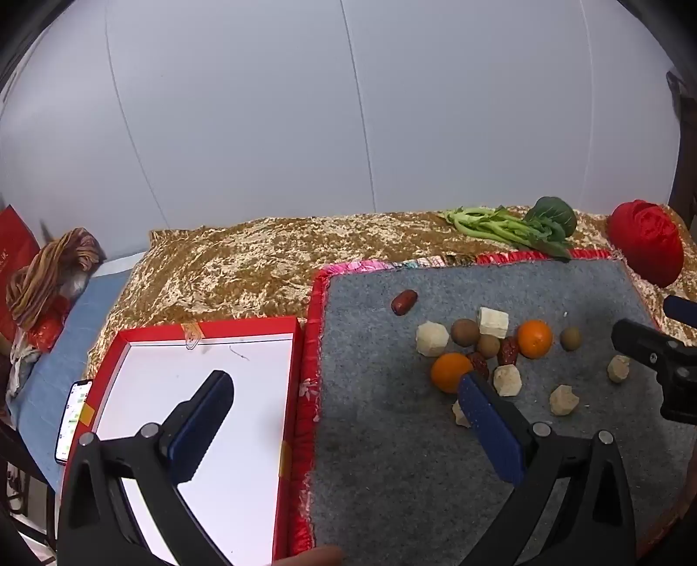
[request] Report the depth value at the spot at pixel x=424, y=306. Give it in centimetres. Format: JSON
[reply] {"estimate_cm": 22.1}
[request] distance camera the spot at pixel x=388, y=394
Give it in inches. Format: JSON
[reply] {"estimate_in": 6.9}
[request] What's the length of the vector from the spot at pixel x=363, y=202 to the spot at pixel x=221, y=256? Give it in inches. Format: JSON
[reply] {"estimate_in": 8.0}
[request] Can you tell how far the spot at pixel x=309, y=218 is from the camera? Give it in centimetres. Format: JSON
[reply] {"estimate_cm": 35.5}
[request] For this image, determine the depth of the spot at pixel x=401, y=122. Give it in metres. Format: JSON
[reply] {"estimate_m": 0.265}
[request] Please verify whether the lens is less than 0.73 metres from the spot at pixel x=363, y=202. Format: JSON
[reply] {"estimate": true}
